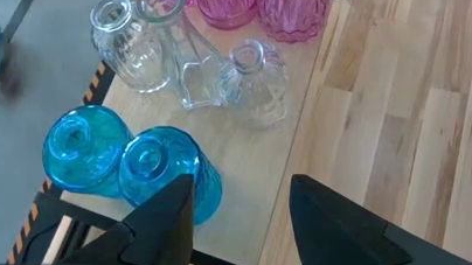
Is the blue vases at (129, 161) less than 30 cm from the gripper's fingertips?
Yes
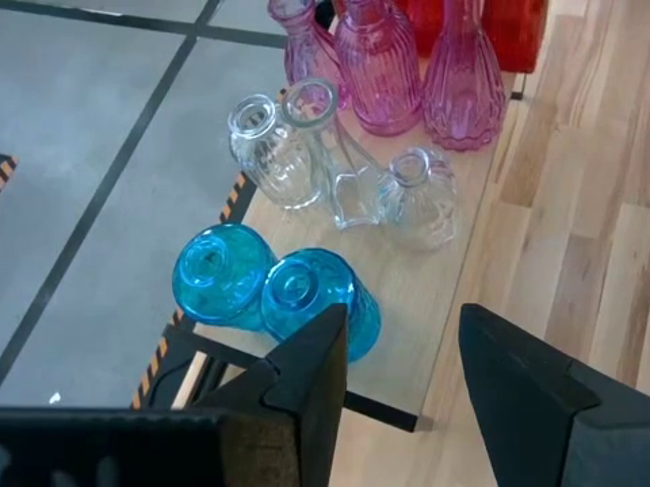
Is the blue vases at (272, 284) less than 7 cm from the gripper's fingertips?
No
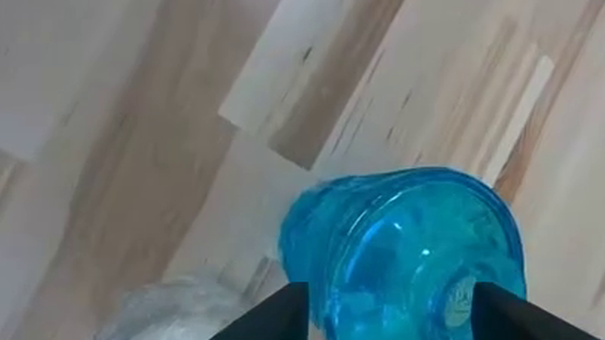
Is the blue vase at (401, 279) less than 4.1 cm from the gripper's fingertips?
Yes
